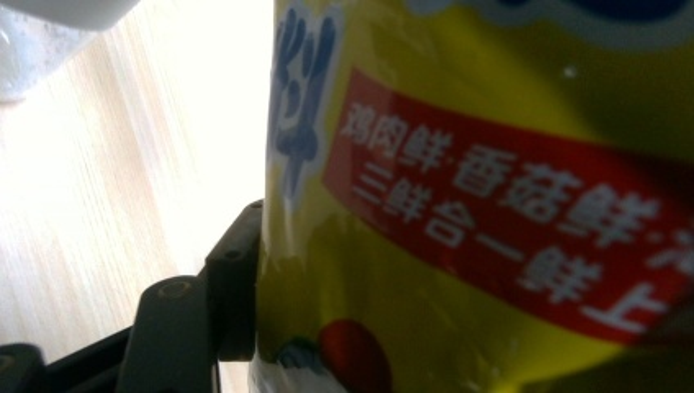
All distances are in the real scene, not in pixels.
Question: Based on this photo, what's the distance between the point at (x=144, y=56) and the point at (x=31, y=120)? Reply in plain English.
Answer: From the point at (x=144, y=56) to the point at (x=31, y=120) it is 9.4 centimetres.

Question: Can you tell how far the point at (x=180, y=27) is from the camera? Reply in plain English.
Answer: The point at (x=180, y=27) appears at a camera distance of 27.6 centimetres.

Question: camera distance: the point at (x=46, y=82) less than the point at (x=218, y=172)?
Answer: yep

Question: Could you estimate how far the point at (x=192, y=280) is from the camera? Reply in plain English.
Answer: The camera's distance to the point at (x=192, y=280) comes out to 8.0 centimetres.

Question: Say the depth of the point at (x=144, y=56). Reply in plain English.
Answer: The depth at the point at (x=144, y=56) is 23.5 centimetres.

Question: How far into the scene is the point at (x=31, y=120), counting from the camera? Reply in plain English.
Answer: In this image, the depth of the point at (x=31, y=120) is roughly 16.1 centimetres.

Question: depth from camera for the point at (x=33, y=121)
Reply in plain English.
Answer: Along the camera's viewing axis, the point at (x=33, y=121) is 16.2 centimetres out.

